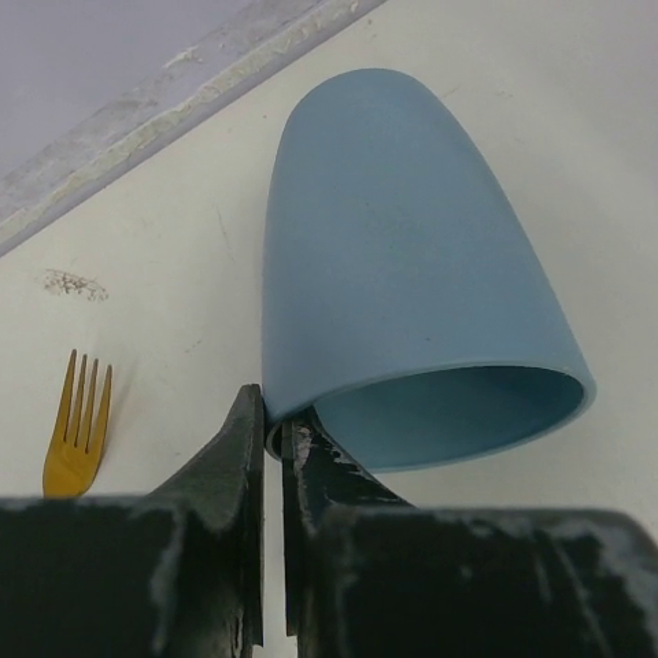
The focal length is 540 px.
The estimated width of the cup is 7.0 cm.
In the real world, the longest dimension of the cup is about 11.4 cm.
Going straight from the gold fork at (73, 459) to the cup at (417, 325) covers 15.3 cm.
